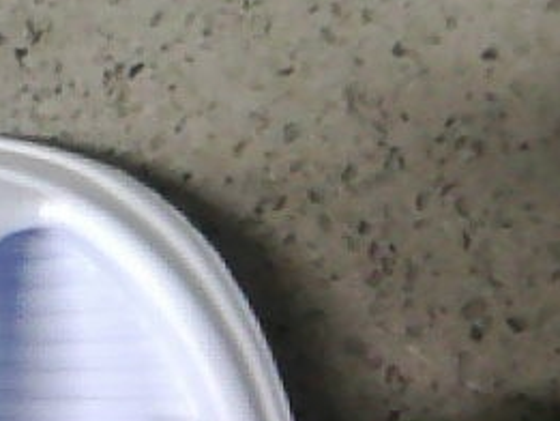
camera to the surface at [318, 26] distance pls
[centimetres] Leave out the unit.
17.1
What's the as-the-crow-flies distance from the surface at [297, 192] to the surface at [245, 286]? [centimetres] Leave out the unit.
1.7
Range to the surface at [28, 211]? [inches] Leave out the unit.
6.0
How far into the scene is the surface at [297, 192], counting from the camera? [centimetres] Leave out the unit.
16.6
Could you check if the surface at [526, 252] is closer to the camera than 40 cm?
Yes
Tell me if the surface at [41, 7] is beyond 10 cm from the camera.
Yes
